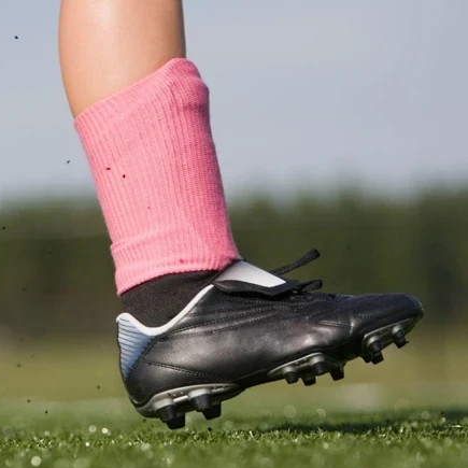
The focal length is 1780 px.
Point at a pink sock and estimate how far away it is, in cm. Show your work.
Pixel: (159, 176)
Edges: (146, 78), (170, 271)
Size in pixels = sqrt((170 - 146)**2 + (271 - 78)**2) = 194 px
Real size ~ 16.8 cm
Distance = focal length * real size / size in pixels = 1780 * 16.8 / 194 = 154.1 cm
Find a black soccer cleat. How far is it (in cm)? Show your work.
Pixel: (254, 339)
Edges: (123, 369), (417, 302)
Size in pixels = sqrt((417 - 123)**2 + (369 - 302)**2) = 302 px
Real size ~ 25.6 cm
Distance = focal length * real size / size in pixels = 1780 * 25.6 / 302 = 150.9 cm
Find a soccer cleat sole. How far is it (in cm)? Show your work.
Pixel: (288, 372)
Edges: (140, 413), (420, 318)
Size in pixels = sqrt((420 - 140)**2 + (413 - 318)**2) = 296 px
Real size ~ 25.0 cm
Distance = focal length * real size / size in pixels = 1780 * 25.0 / 296 = 150.3 cm
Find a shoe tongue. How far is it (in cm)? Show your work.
Pixel: (249, 275)
Edges: (222, 271), (283, 281)
Size in pixels = sqrt((283 - 222)**2 + (281 - 271)**2) = 62 px
Real size ~ 5.4 cm
Distance = focal length * real size / size in pixels = 1780 * 5.4 / 62 = 155.0 cm
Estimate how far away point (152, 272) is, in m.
1.522
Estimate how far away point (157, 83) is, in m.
1.528
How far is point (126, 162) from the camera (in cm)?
153.6
